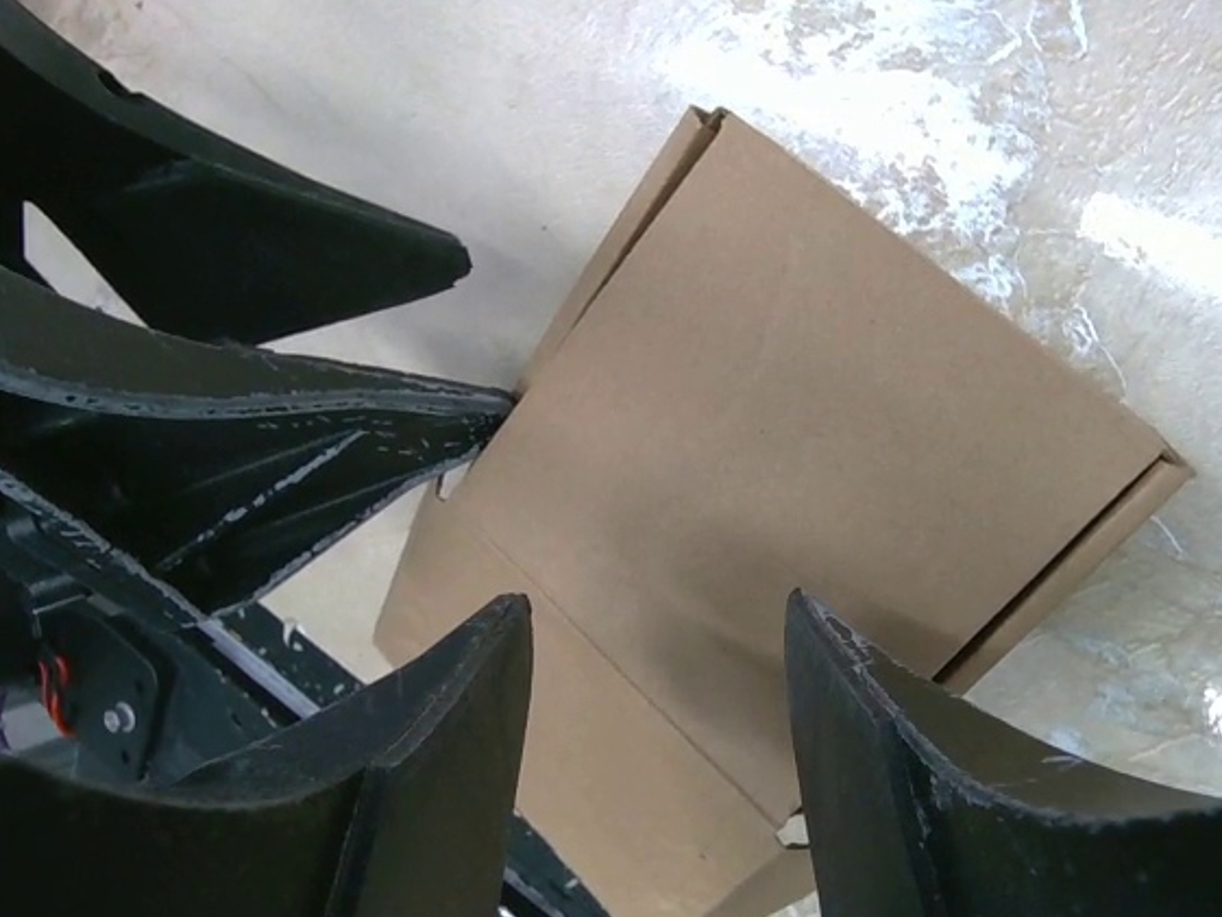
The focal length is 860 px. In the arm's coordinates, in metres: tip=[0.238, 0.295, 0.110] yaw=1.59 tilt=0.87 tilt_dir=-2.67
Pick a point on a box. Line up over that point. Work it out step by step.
Box: at (767, 406)
Where the gripper would land: (716, 582)
Gap right in the picture ≈ 0.010 m
Gap up in the picture ≈ 0.036 m
Picture right, in the arm's axes = (cos(yaw), sin(yaw)) = (cos(1.59), sin(1.59)) = (-0.019, 1.000)
Picture up, in the arm's axes = (-sin(yaw), cos(yaw)) = (-1.000, -0.019)
Move = gap right * picture right + gap up * picture up = 0.010 * (-0.019, 1.000) + 0.036 * (-1.000, -0.019) = (-0.036, 0.009) m
Goal = tip + move = (0.238, 0.295) + (-0.036, 0.009) = (0.202, 0.304) m
Distance to move = sqrt((-0.036)^2 + 0.009^2) = 0.037 m
Lined up before moving (within 0.02 m)? 0.037 >= 0.02, so no
